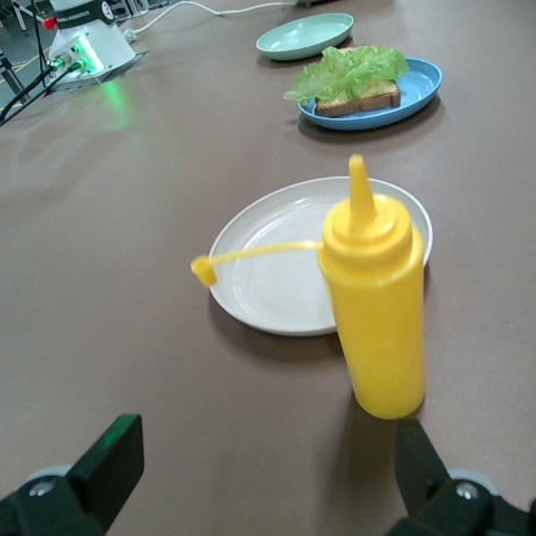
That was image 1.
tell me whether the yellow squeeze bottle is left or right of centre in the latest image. right
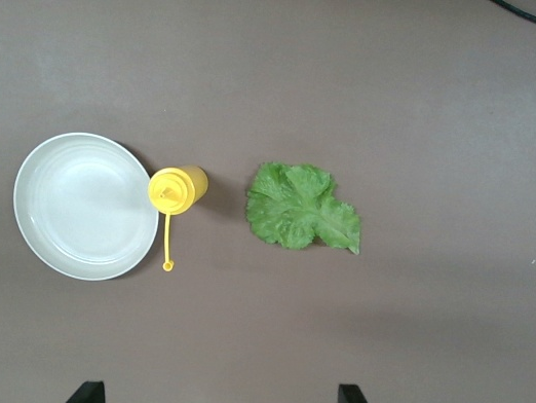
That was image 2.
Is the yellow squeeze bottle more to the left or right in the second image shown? left
